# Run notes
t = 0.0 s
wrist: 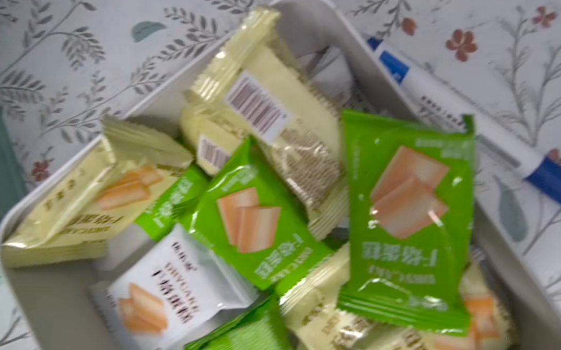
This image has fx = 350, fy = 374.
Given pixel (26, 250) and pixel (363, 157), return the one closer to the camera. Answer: pixel (363, 157)
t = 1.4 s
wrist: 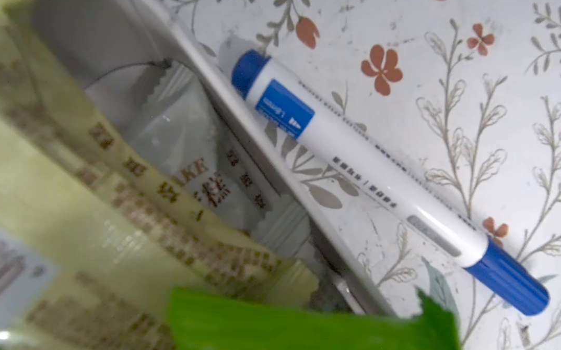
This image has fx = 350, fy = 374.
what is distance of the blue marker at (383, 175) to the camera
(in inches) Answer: roughly 4.6 in
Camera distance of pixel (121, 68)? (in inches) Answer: roughly 4.8 in
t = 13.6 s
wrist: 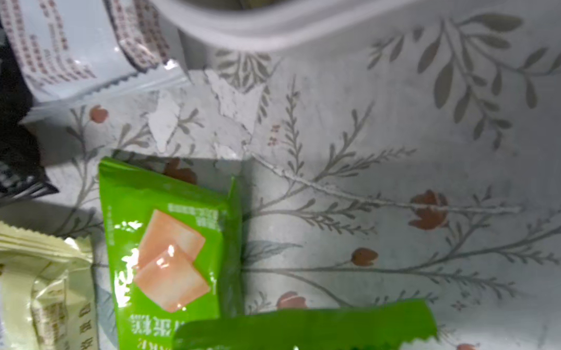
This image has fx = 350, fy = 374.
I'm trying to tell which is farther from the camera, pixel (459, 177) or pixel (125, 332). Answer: pixel (125, 332)
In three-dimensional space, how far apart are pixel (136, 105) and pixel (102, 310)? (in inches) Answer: roughly 3.1 in
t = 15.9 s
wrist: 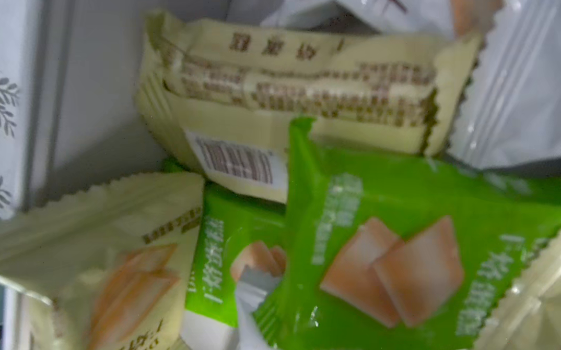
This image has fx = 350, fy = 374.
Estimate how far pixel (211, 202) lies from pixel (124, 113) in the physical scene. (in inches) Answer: roughly 1.3 in
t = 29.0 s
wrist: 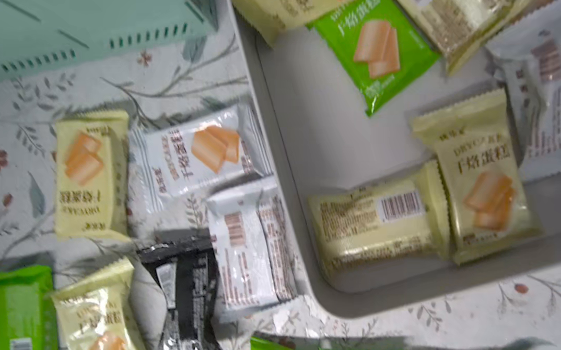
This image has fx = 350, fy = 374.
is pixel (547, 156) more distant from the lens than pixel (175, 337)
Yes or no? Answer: no
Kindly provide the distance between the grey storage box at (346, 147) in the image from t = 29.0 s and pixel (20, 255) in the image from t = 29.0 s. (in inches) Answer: roughly 9.8 in
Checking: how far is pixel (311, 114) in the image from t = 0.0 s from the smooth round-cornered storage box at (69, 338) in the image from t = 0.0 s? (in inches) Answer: roughly 6.0 in
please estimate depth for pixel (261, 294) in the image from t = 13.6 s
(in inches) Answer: roughly 5.0 in
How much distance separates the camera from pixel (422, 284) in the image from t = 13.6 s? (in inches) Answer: roughly 4.3 in
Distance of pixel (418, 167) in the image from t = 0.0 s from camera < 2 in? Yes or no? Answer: no
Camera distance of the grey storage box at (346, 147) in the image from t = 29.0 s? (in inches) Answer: roughly 8.9 in
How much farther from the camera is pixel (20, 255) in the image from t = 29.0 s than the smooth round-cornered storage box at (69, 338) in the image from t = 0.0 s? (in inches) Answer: 4.0 in
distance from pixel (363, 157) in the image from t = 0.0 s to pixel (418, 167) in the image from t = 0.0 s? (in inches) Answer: roughly 0.8 in
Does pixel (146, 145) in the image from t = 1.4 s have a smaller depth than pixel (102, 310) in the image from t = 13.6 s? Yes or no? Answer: yes
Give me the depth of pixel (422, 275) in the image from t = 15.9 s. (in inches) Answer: roughly 2.8 in
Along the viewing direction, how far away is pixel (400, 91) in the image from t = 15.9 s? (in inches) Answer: roughly 2.5 in
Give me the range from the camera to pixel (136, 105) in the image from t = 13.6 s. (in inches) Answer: roughly 4.8 in
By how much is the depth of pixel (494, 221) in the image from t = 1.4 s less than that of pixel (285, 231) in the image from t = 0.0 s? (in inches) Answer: 1.1 in
